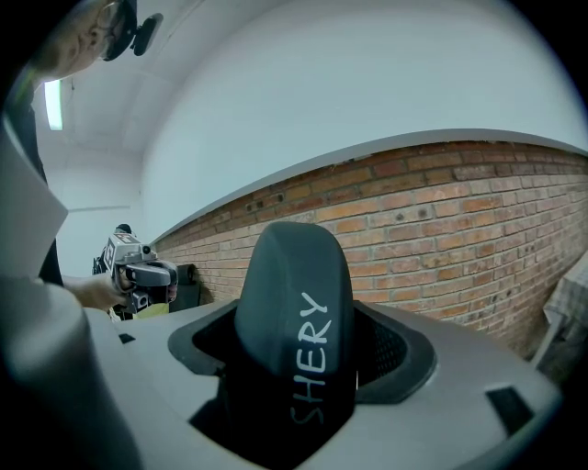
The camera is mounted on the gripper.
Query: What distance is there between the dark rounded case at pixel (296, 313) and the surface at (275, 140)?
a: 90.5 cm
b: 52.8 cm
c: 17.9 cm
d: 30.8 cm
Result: b
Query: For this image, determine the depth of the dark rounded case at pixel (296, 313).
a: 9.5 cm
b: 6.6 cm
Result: b
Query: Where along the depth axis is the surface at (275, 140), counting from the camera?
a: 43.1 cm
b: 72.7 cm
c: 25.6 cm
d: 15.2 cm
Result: a
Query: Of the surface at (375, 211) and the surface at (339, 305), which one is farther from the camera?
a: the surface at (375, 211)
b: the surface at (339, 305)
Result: a
